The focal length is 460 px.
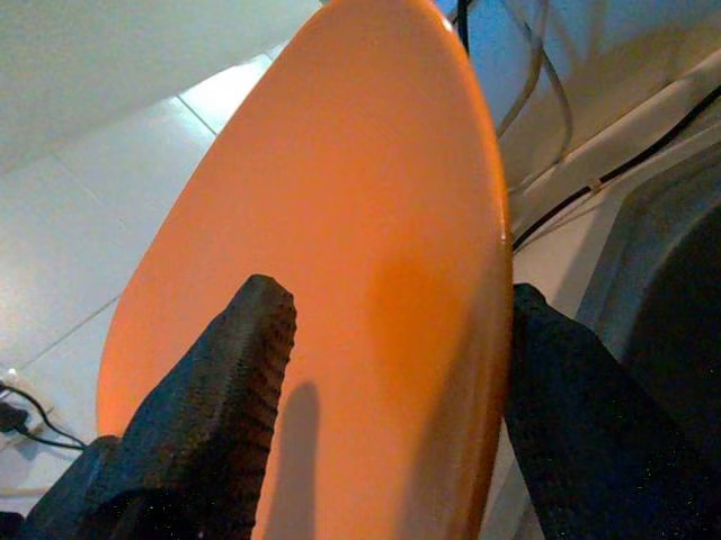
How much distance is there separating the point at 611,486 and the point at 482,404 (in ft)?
0.071

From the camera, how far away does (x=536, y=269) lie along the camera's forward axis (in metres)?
0.375

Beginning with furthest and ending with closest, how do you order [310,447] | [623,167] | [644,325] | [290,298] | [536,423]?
[623,167], [644,325], [310,447], [290,298], [536,423]

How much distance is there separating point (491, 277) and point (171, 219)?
0.730ft

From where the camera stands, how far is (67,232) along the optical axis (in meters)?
0.819

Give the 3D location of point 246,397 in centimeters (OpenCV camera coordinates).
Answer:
(-1.7, 2.0, 6.8)

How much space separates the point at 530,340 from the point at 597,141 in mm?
380

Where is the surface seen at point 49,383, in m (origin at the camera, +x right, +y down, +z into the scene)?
(-0.515, 0.196, 0.739)

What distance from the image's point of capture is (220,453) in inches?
2.41

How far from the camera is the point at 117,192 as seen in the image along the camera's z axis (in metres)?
0.868

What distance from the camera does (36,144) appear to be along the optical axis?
2.778ft

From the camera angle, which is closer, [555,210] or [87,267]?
[555,210]

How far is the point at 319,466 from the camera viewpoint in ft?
0.397

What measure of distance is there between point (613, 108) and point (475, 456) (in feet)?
1.287

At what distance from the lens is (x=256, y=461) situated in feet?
0.233

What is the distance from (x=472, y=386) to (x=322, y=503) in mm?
60

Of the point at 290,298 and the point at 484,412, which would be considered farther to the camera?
the point at 290,298

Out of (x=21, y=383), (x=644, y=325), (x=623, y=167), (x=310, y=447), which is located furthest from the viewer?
(x=21, y=383)

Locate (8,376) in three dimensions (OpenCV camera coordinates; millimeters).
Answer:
(-569, 180, 723)

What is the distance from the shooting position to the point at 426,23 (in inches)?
4.29

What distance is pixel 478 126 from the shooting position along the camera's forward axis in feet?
0.281

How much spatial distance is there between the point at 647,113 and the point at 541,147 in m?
0.093

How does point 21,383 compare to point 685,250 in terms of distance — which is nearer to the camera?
point 685,250
